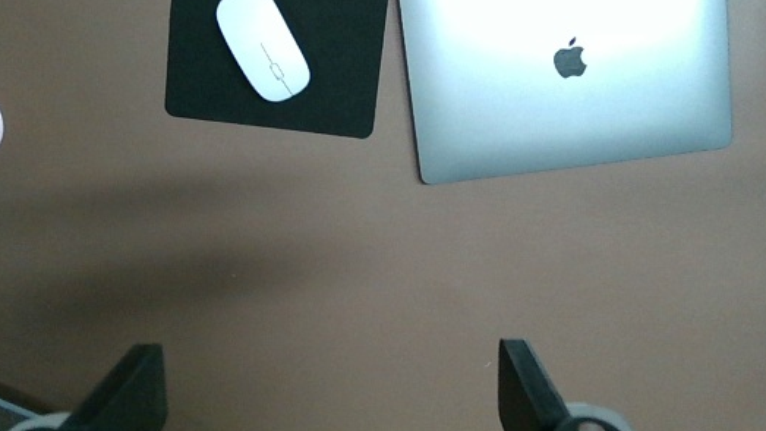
Would you say the end effector should go up or down, in its camera view, to point directly at the laptop at (569, 53)?
Answer:
Up
how far ahead along the gripper direction is the laptop at (569, 53)
Answer in mm.
Answer:
384 millimetres
Is the laptop at (569, 53) right of the gripper or left of it?
Answer:
Right
